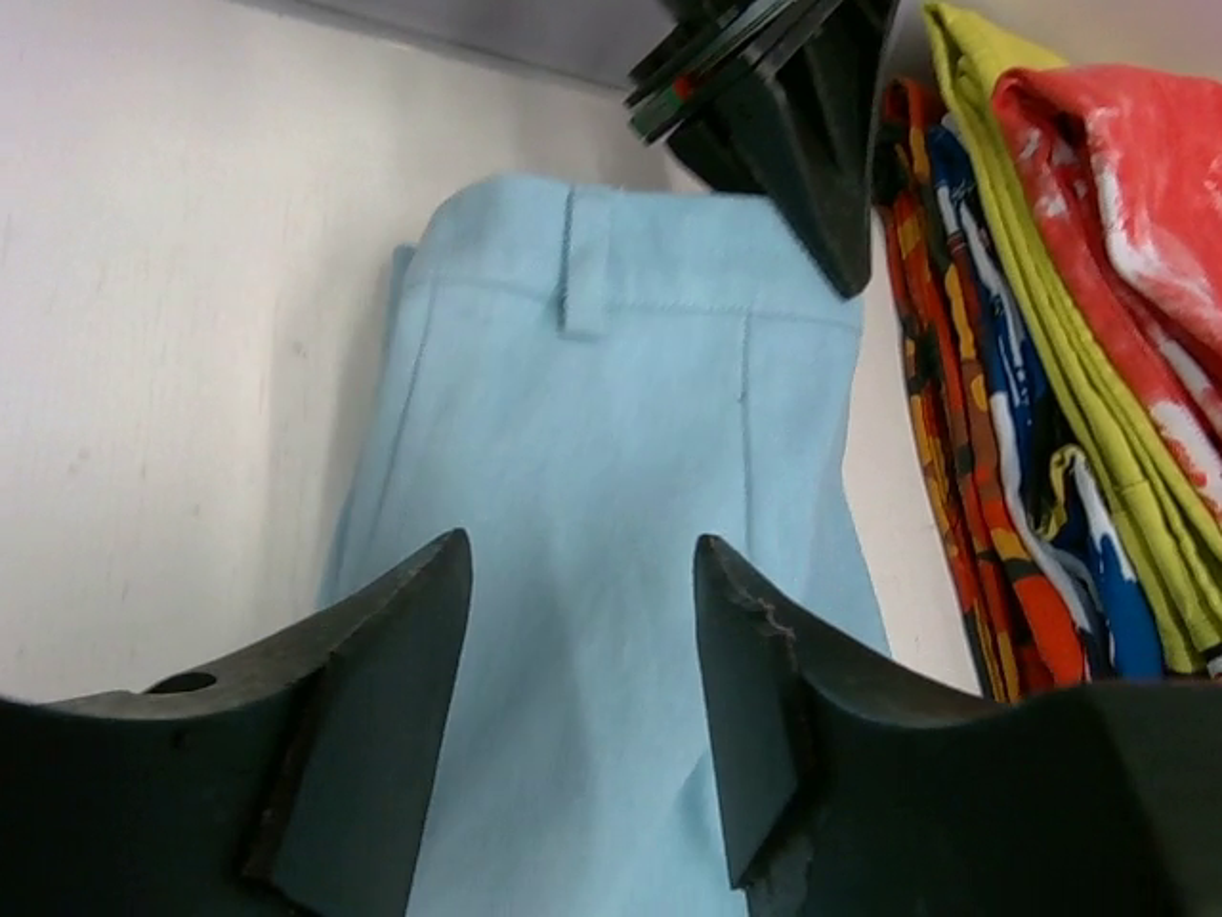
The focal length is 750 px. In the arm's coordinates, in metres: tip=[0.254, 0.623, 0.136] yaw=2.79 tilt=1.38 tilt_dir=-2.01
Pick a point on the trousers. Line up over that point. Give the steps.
Trousers: at (611, 478)
Going straight down, the gripper lands at: (484, 636)
Gap right in the picture ≈ 0.030 m
Gap up in the picture ≈ 0.046 m
Picture right, in the arm's axes = (cos(yaw), sin(yaw)) = (cos(2.79), sin(2.79)) = (-0.939, 0.344)
Picture up, in the arm's axes = (-sin(yaw), cos(yaw)) = (-0.344, -0.939)
Move = gap right × picture right + gap up × picture up = 0.030 × (-0.939, 0.344) + 0.046 × (-0.344, -0.939) = (-0.044, -0.033) m
Goal = tip + move = (0.254, 0.623) + (-0.044, -0.033) = (0.210, 0.590) m
Length of the move = √((-0.044)² + (-0.033)²) = 0.055 m
Lined up already (within 0.02 m)? 0.055 ≥ 0.02, so no
